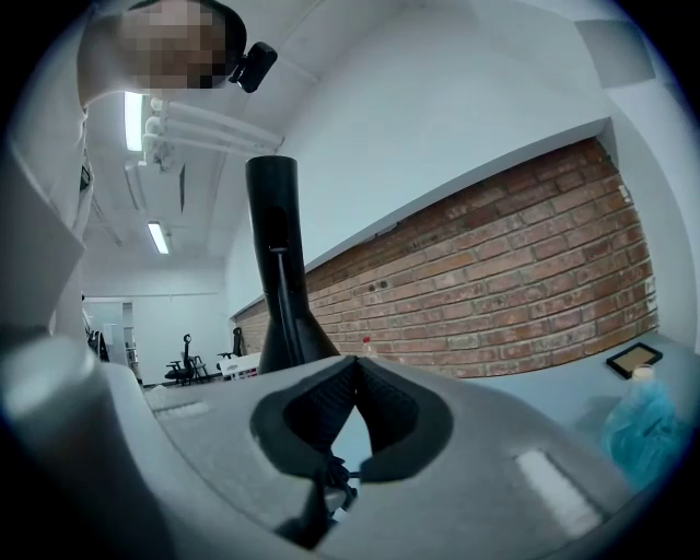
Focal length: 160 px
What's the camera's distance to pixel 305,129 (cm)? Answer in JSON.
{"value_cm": 100.5}
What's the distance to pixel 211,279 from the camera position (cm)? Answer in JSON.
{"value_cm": 294.8}
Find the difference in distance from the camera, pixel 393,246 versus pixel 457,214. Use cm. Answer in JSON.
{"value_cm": 18.8}
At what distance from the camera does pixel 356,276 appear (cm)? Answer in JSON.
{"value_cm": 86.2}
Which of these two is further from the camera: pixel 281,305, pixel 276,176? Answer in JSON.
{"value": "pixel 281,305"}
